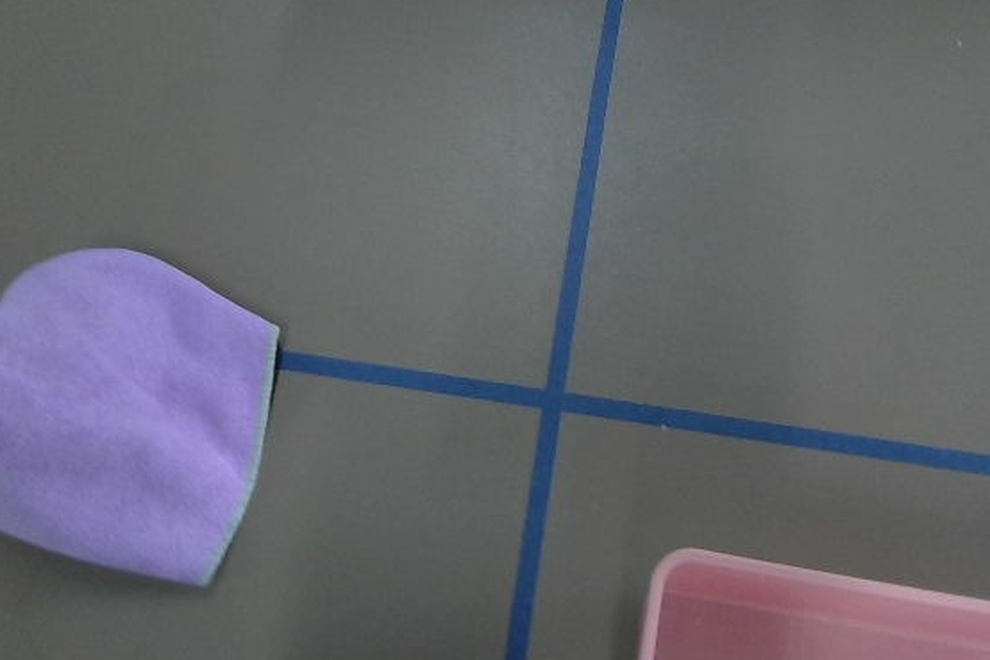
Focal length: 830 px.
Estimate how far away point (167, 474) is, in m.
0.384
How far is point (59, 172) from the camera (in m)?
0.463
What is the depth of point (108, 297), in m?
0.409
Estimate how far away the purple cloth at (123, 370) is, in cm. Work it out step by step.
True span ≈ 14.9 cm
Opposite edges: (80, 559), (149, 258)
Span in pixels = √((149 − 80)² + (559 − 258)²) = 309 px
Depth = focal length × true span ÷ span in pixels = 830 × 14.9 ÷ 309 = 40.0 cm
